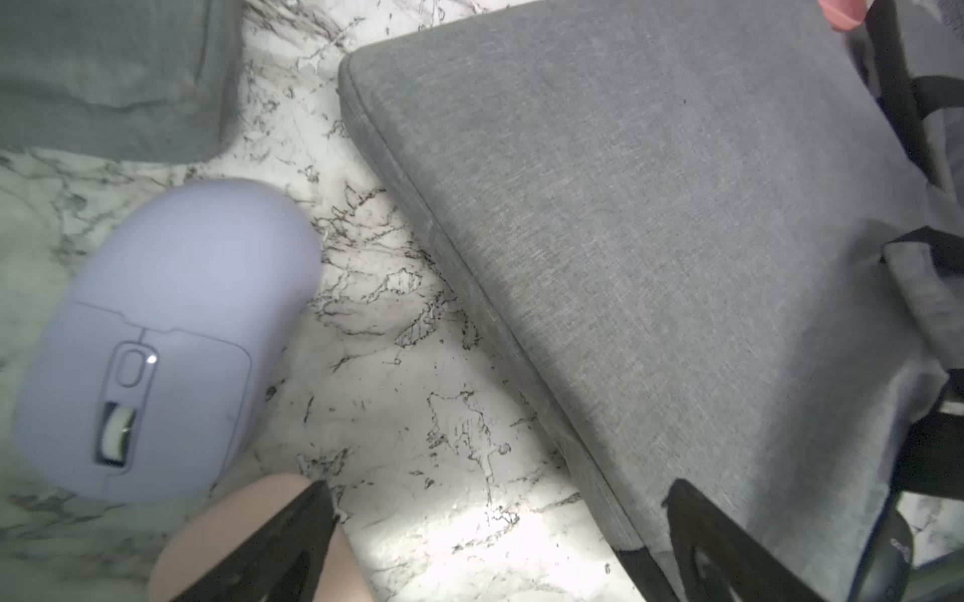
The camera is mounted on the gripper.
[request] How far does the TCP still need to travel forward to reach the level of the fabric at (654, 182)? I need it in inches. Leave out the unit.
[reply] 4.1
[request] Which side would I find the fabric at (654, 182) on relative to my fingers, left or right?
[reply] right
